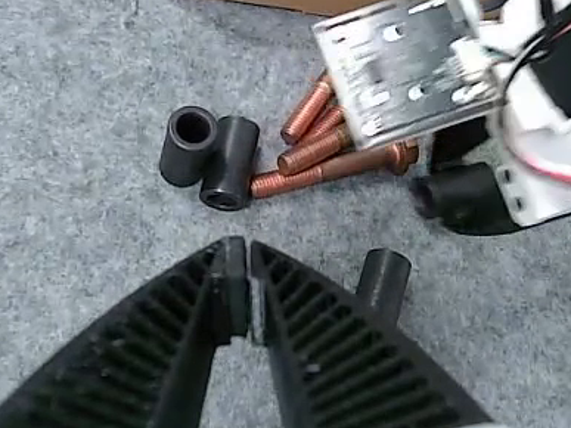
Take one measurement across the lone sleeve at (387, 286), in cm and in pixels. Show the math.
Actual span ≈ 1.7 cm
Edge pixels: (359, 279), (405, 291)
Span in the image = √((405 − 359)² + (291 − 279)²) = 48 px
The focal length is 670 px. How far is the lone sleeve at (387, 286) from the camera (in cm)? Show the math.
Distance from the camera = focal length × actual span / span in the image = 670 × 1.7 / 48 = 23.7 cm
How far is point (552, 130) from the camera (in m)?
0.19
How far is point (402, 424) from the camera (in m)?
0.08
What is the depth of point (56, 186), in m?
0.24
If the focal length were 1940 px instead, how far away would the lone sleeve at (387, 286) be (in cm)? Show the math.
Distance from the camera = focal length × actual span / span in the image = 1940 × 1.7 / 48 = 68.7 cm
